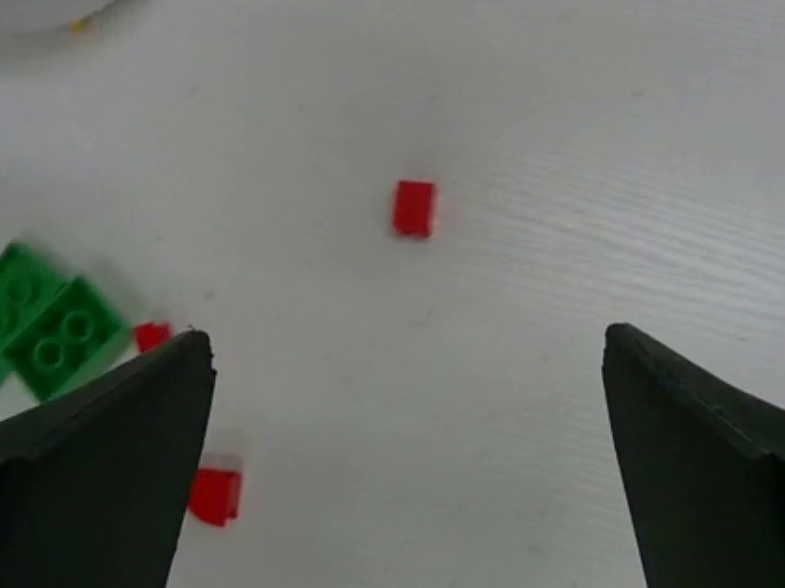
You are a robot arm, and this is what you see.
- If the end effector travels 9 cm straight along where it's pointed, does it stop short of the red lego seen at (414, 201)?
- yes
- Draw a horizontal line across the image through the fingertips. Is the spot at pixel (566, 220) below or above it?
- above
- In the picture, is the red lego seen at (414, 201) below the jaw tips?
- no
